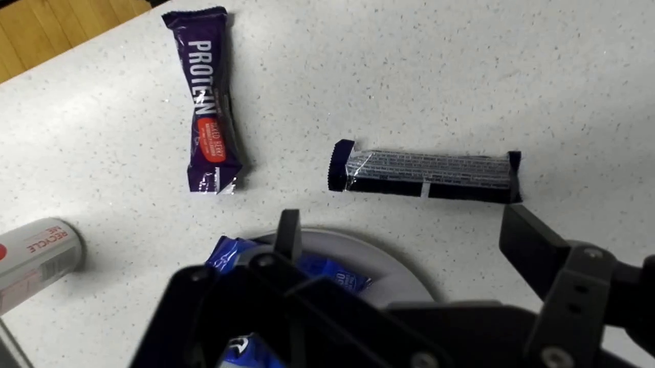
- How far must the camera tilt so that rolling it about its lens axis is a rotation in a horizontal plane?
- 14 degrees
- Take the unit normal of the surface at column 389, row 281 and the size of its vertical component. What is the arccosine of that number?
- 15 degrees
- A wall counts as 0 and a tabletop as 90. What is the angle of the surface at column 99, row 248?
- 90 degrees
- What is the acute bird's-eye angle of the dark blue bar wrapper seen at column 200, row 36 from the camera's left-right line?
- 85 degrees
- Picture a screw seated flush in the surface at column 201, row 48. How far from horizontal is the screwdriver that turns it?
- 73 degrees
